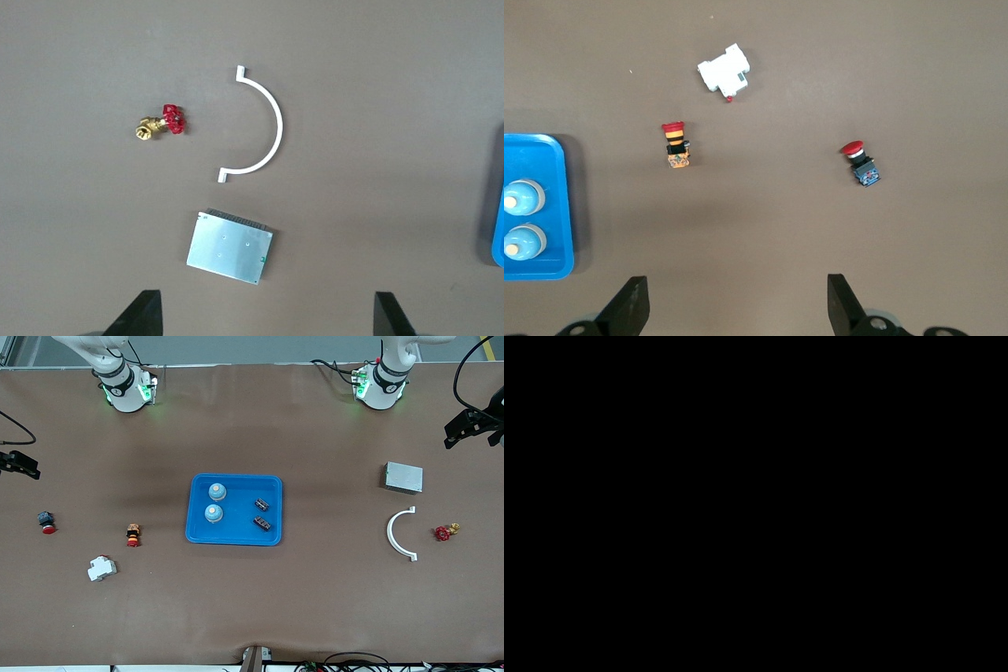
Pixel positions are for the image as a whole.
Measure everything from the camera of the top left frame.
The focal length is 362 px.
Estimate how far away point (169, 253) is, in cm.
65.9
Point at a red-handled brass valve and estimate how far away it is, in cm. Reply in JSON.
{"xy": [162, 123], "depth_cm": 59.6}
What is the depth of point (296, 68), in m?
0.609
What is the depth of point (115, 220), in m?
0.652
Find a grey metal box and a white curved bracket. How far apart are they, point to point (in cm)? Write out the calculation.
Grey metal box: pixel (229, 248), depth ≈ 61.6 cm
White curved bracket: pixel (279, 124), depth ≈ 60.8 cm
Gap in the image plane ≈ 22.7 cm
Depth gap = 61.6 − 60.8 = 0.8 cm
Distance = √(gap in the image plane² + depth gap²) = √(22.7² + 0.8²) = 22.7 cm
